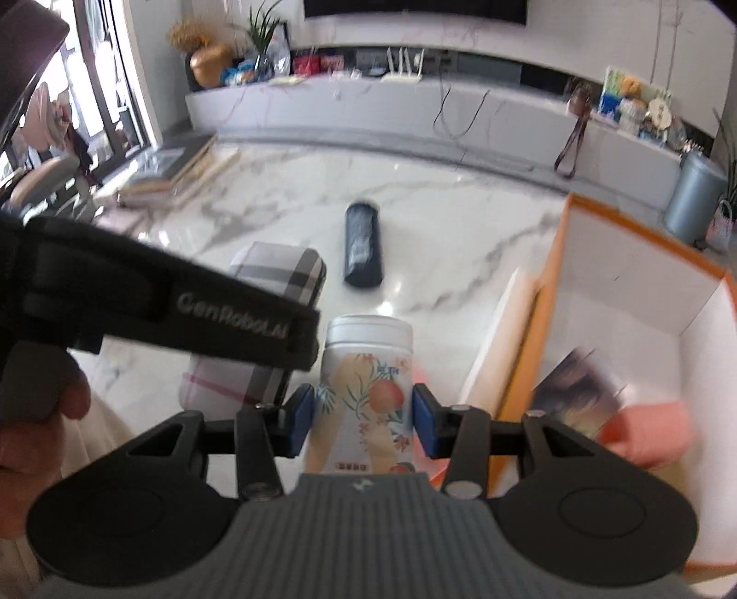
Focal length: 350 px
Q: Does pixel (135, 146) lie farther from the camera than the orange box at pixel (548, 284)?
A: Yes
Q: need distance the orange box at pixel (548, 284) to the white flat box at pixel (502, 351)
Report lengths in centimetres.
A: Approximately 5.8 cm
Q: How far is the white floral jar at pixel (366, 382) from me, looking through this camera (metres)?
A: Approximately 0.135 m
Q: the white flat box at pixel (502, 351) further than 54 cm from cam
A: No
